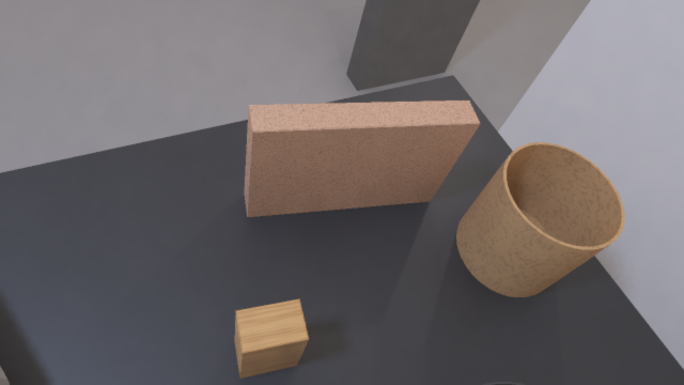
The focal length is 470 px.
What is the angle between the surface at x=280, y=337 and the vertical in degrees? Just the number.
89
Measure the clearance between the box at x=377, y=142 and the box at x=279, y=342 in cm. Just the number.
10.4
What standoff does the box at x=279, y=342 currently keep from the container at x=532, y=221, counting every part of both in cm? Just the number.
16.9
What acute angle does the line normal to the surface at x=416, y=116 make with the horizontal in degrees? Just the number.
90
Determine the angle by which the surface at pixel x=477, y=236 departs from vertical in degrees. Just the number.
1
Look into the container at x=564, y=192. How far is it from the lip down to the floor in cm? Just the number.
8.8
